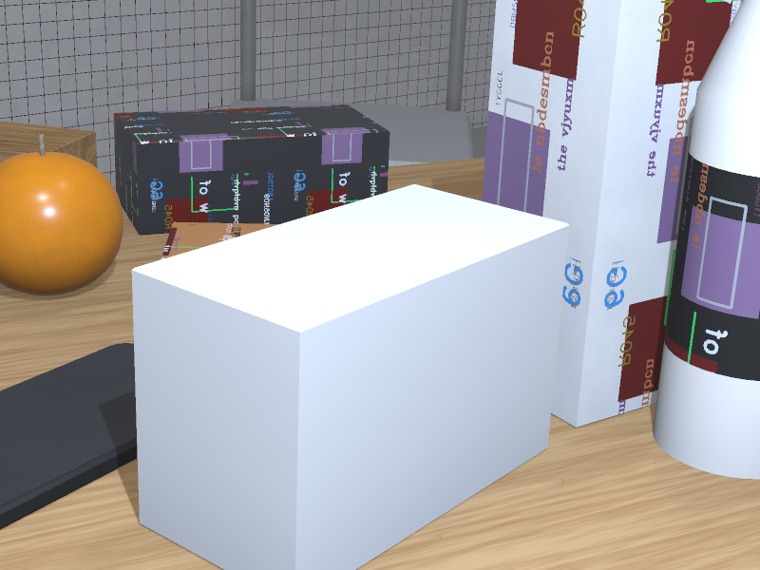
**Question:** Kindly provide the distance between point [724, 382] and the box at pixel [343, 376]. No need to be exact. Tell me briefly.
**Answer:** 16 cm

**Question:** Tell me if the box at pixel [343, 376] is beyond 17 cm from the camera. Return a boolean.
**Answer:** true

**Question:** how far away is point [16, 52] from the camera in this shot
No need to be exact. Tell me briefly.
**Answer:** About 300 cm from the camera.

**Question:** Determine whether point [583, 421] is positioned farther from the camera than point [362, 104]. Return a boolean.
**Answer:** false

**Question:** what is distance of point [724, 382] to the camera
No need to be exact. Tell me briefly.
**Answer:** About 45 cm from the camera.

